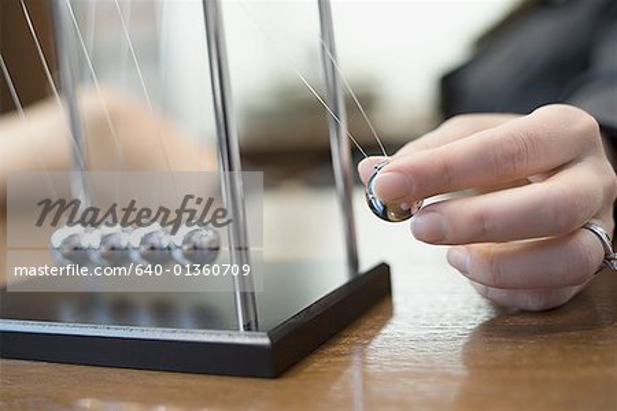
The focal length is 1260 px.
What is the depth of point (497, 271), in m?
0.545
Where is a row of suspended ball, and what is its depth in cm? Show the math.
Pixel: (135, 245)
Edges: (51, 245), (220, 244)
Size in pixels = sqrt((220 - 51)^2 + (245 - 244)^2) = 169 px
Real size ≈ 8.0 cm
Distance from the camera = focal length * real size / size in pixels = 1260 * 8.0 / 169 = 59.6 cm
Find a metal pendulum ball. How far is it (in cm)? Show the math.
Pixel: (388, 207)
Edges: (369, 177), (405, 219)
Size in pixels = sqrt((405 - 369)^2 + (219 - 177)^2) = 55 px
Real size ≈ 2.3 cm
Distance from the camera = focal length * real size / size in pixels = 1260 * 2.3 / 55 = 52.7 cm
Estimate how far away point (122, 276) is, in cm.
61.2
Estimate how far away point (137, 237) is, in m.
0.589
